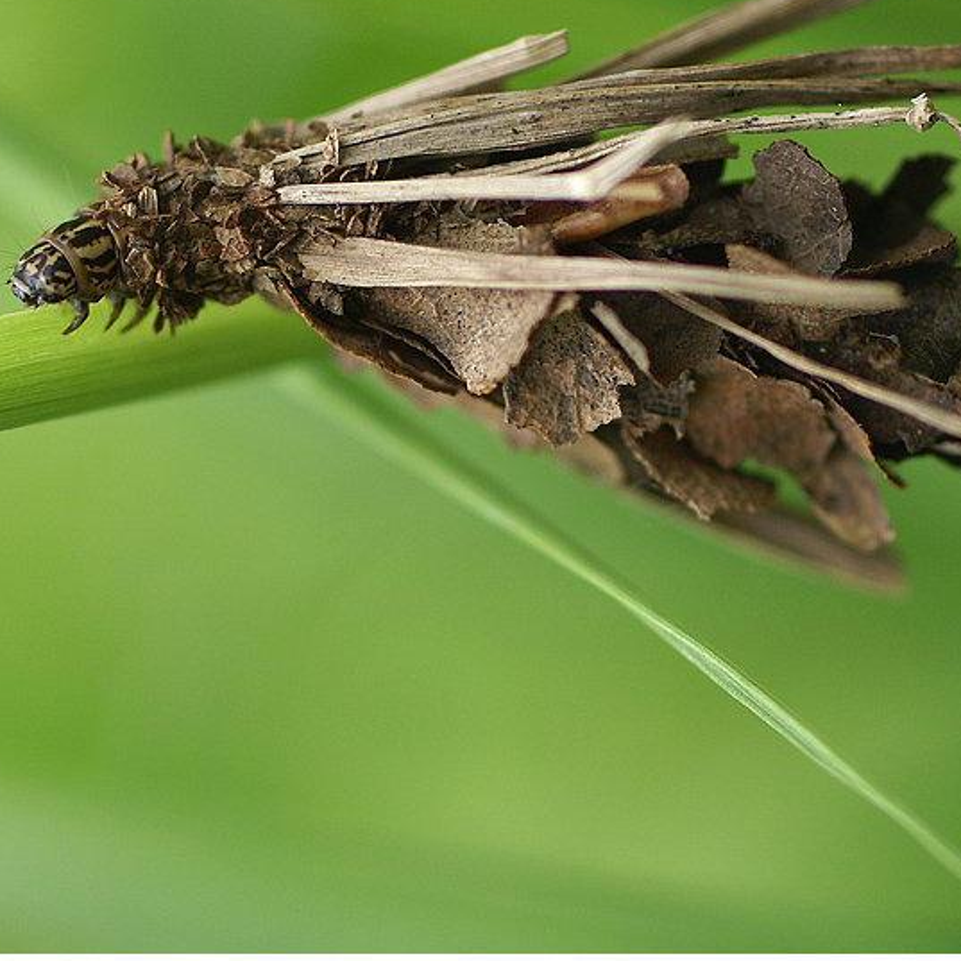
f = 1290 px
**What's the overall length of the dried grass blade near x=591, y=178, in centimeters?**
approx. 1.7 centimeters

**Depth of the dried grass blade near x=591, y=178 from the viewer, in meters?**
approx. 0.032 meters

